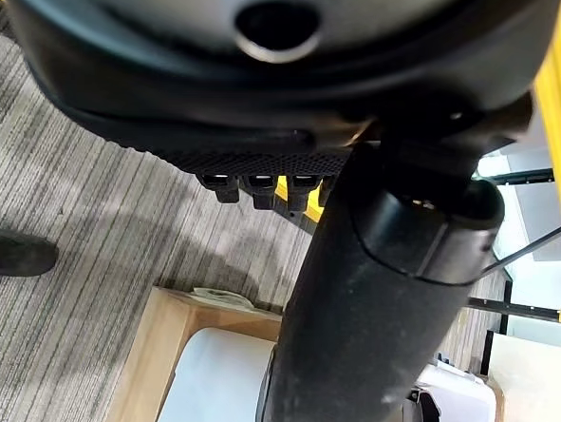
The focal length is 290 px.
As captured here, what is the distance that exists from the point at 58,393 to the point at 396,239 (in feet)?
1.98

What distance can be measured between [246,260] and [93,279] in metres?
0.29

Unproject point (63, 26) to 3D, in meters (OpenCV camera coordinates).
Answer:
(-0.032, -0.027, 0.044)

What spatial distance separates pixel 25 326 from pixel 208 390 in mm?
314

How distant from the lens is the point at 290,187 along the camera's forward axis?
0.14 metres

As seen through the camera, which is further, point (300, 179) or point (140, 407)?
point (140, 407)

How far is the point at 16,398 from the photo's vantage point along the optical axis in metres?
0.41

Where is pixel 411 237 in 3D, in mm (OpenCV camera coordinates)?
(28, 6, 60)

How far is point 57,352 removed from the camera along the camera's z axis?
439 mm

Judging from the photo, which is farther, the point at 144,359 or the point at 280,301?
the point at 280,301

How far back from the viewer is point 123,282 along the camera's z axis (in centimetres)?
49.5

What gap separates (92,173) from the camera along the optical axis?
47.2 centimetres

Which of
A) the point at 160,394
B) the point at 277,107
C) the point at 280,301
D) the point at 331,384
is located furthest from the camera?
the point at 280,301

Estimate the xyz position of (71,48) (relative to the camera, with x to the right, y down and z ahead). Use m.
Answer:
(-0.033, -0.025, 0.046)

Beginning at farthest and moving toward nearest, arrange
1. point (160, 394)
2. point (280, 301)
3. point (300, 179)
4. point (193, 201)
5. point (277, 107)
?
point (280, 301), point (193, 201), point (160, 394), point (300, 179), point (277, 107)

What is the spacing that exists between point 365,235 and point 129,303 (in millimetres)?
546

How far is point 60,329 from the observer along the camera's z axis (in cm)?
44.2

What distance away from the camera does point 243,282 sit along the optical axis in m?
0.65

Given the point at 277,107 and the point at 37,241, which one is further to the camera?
the point at 37,241

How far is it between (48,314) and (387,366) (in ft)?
1.78

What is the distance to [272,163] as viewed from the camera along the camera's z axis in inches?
3.66

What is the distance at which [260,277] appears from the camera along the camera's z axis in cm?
67.7

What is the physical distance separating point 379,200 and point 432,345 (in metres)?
0.04
